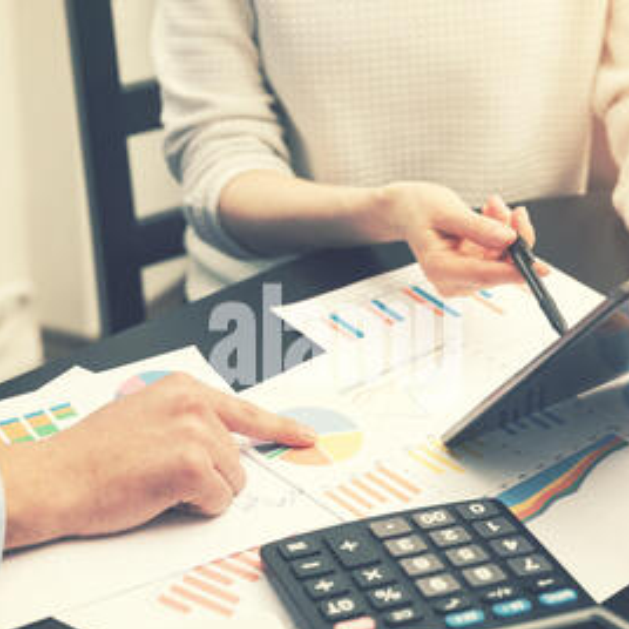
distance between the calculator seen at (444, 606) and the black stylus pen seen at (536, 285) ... 29.8 cm
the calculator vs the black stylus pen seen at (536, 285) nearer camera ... the calculator
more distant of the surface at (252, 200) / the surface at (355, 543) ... the surface at (252, 200)
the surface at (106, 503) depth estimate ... 81.7 cm
